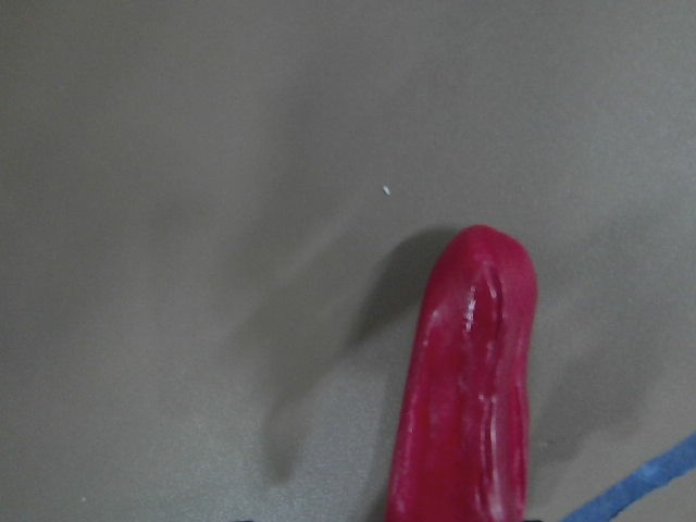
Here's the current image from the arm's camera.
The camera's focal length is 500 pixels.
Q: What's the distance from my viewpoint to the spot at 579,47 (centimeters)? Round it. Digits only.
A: 15
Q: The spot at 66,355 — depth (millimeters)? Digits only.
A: 183
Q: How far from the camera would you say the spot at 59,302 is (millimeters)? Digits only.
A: 180
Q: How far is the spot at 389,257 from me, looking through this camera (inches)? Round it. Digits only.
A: 7
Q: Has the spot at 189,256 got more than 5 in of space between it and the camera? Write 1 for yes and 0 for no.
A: 1
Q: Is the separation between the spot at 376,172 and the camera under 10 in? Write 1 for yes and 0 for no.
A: 1
